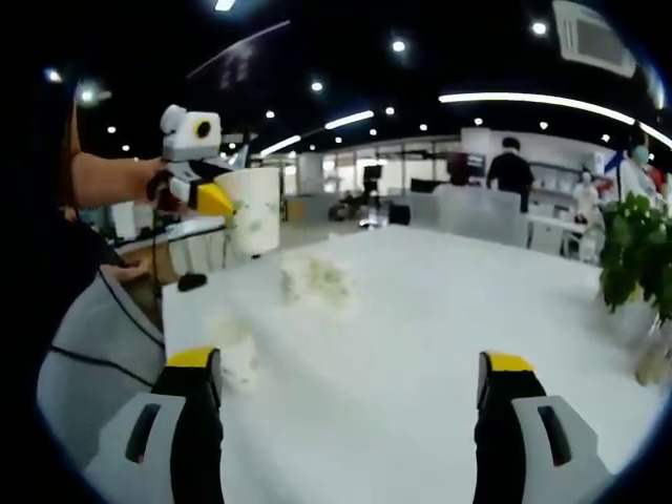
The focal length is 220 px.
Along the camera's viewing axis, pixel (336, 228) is 5.079 meters out.
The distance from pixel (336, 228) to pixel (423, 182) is 2.359 meters.
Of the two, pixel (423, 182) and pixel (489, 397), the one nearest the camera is pixel (489, 397).
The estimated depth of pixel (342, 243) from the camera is 0.926 meters.
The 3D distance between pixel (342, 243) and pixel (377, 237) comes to 0.181 meters.
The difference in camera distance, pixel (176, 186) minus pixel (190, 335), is -0.139 meters.
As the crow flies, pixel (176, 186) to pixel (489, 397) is 0.294 meters.
